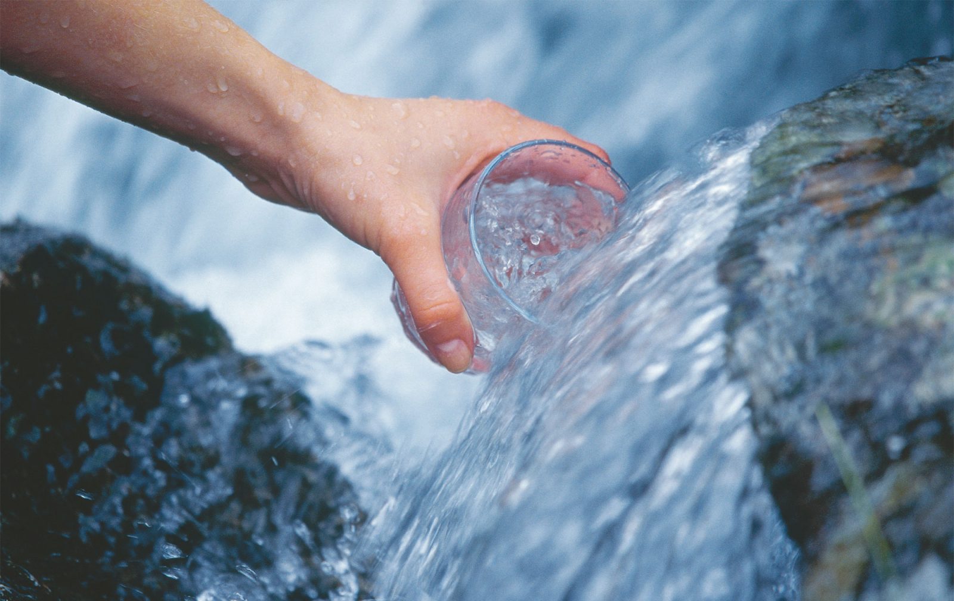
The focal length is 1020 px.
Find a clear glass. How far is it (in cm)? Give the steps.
Location: (519, 234)
Edges: (427, 354), (586, 150)
Size in the image = sqrt((586 - 427)^2 + (354 - 150)^2) = 259 px
Physical size: about 9.8 cm
Depth = focal length * physical size / size in the image = 1020 * 9.8 / 259 = 38.6 cm
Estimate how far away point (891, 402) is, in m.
0.266
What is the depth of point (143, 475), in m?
0.448
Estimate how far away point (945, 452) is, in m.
0.258
